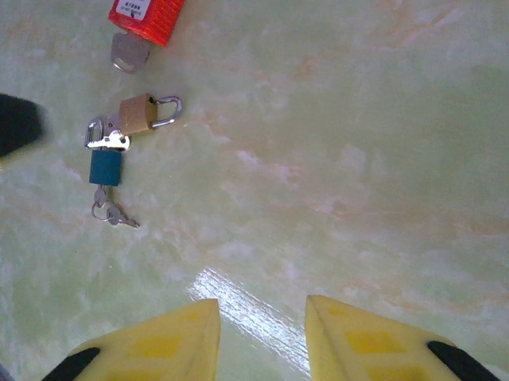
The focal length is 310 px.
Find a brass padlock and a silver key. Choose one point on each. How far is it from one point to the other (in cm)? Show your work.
Brass padlock: pixel (138, 110), depth ≈ 20.3 cm
Silver key: pixel (115, 140), depth ≈ 21.9 cm
Difference across the image ≈ 2.8 cm
Depth difference = 21.9 − 20.3 = 1.6 cm
Straight-line distance = √(difference across the image² + depth difference²) = √(2.8² + 1.6²) = 3.2 cm
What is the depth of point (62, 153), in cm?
25.2
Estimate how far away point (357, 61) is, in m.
0.157
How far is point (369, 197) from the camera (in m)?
0.152
